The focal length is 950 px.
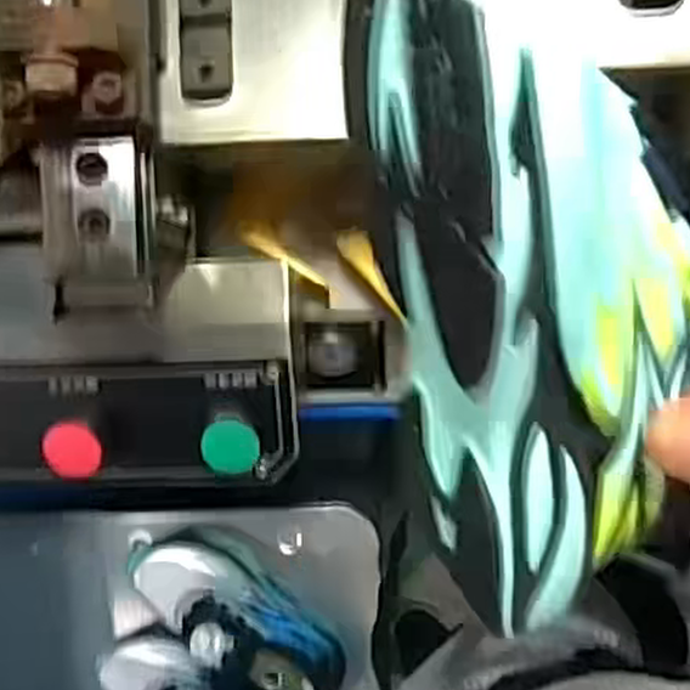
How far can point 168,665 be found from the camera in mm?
747

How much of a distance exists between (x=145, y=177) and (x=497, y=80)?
0.363 metres

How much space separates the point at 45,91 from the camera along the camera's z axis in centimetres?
46.3

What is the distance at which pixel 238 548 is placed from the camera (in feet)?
2.626

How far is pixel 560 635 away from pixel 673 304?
374 millimetres

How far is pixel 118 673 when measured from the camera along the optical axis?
0.755 metres

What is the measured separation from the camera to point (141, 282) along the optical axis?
0.527 meters

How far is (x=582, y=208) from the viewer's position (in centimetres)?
23.3

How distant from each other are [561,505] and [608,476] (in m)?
0.017

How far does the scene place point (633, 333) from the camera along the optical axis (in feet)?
0.859

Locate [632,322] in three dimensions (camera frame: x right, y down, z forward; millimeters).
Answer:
(76, -5, 260)

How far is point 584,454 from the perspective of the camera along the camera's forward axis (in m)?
0.267

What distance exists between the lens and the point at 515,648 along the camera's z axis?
1.946ft

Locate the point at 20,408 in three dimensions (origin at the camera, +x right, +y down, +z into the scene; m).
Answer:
(-0.236, 0.048, 0.679)

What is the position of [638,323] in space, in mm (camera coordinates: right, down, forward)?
(79, -4, 265)

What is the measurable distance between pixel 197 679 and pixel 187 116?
0.441 metres

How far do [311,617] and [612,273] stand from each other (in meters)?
0.588
